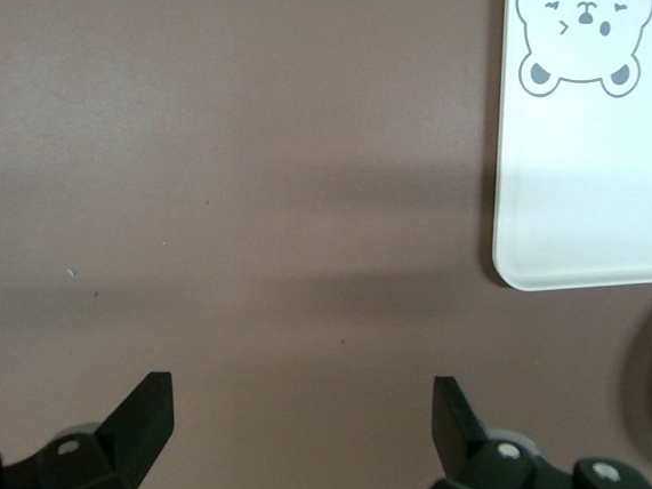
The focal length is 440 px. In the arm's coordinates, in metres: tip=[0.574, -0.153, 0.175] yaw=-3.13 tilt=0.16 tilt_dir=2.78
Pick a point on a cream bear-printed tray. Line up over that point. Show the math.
Cream bear-printed tray: at (595, 193)
Where the gripper would land: (283, 280)
Error right in the picture ~ 0.259 m
Error up in the picture ~ 0.060 m
Picture right, in the arm's axes = (cos(yaw), sin(yaw)) = (cos(-3.13), sin(-3.13)) = (-1.000, -0.012)
Picture up, in the arm's axes = (-sin(yaw), cos(yaw)) = (0.012, -1.000)
Move = error right * picture right + error up * picture up = 0.259 * (-1.000, -0.012) + 0.060 * (0.012, -1.000) = (-0.258, -0.063) m
Goal = tip + move = (0.574, -0.153) + (-0.258, -0.063) = (0.316, -0.216) m
Length of the move = sqrt((-0.258)**2 + (-0.063)**2) = 0.266 m
Lined up before the move (within 0.02 m)? 0.266 >= 0.02, so no
